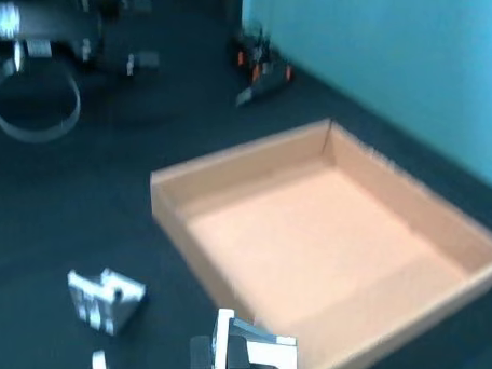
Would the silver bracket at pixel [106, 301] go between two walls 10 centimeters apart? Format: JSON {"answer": true}
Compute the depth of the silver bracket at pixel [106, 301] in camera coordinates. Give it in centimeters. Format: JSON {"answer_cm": 27}
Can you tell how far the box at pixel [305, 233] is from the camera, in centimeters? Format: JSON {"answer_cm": 37}
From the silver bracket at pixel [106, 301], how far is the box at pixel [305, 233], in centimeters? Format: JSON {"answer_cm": 19}
